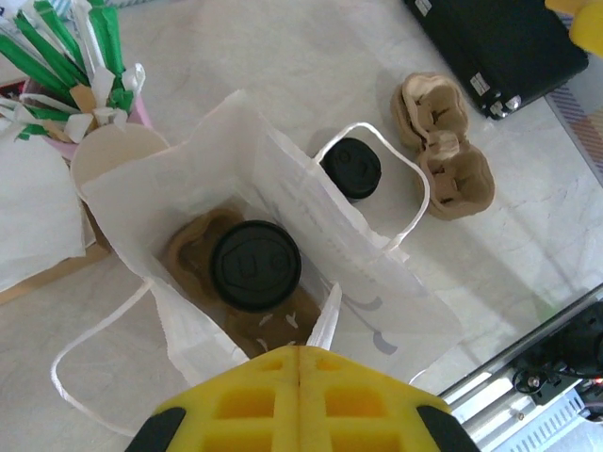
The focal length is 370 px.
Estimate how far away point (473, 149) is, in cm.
52.9
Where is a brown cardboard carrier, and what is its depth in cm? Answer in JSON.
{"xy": [193, 247], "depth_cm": 43.8}
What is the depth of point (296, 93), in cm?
58.0
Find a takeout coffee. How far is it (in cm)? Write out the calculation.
Pixel: (255, 265)
Edge pixels: (222, 299), (287, 234)
Size in the image = sqrt((287 - 222)^2 + (299 - 234)^2) = 92 px
True size: about 8.7 cm
Depth = focal length * true size / size in the image = 370 * 8.7 / 92 = 35.0 cm
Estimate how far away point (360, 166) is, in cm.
49.3
